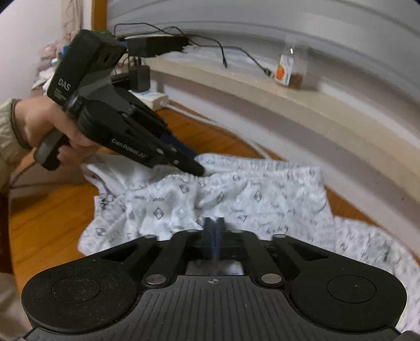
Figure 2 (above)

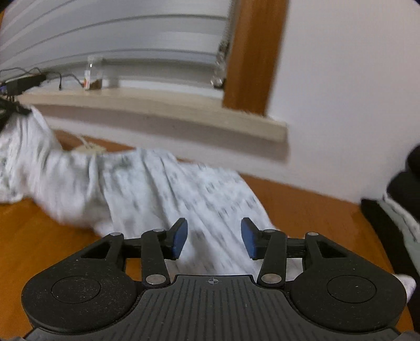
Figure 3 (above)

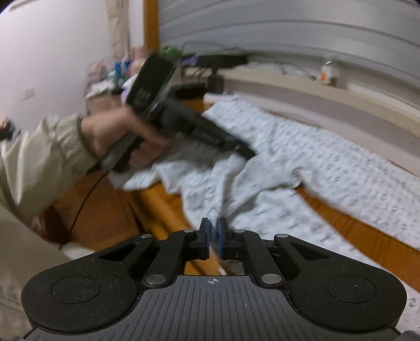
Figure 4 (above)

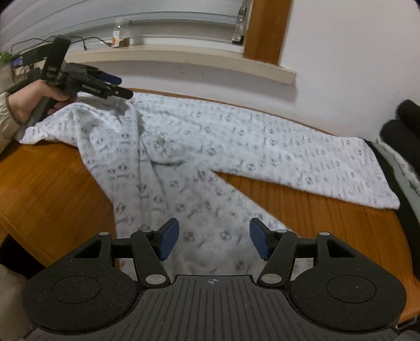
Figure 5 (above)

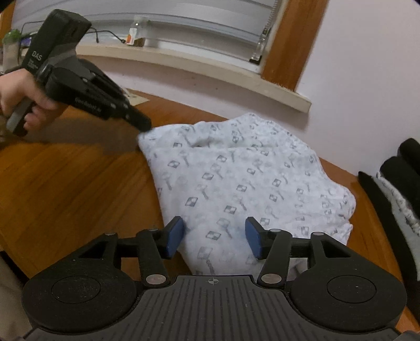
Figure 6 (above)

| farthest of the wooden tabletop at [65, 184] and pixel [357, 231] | Pixel [357, 231] |
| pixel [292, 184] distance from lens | 219mm |
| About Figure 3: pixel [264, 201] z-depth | 304mm |
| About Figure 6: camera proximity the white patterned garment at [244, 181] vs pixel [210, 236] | Pixel [210, 236] |
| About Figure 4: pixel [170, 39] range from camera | 848mm |
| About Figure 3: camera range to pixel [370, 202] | 314mm |
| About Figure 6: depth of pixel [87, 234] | 148mm |
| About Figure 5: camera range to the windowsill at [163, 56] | 356mm |
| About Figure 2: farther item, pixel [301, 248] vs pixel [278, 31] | Pixel [278, 31] |
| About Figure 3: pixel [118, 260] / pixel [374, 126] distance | 419mm |
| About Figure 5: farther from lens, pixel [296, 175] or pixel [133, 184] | Pixel [296, 175] |
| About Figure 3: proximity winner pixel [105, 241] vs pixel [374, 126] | Pixel [105, 241] |
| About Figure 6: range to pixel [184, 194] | 174mm |
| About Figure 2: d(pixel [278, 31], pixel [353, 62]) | 146mm |
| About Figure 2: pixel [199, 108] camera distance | 425mm |
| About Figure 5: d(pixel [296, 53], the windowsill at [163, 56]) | 281mm |
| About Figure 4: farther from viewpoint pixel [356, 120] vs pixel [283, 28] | Pixel [283, 28] |
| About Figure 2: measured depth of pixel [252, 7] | 280mm |
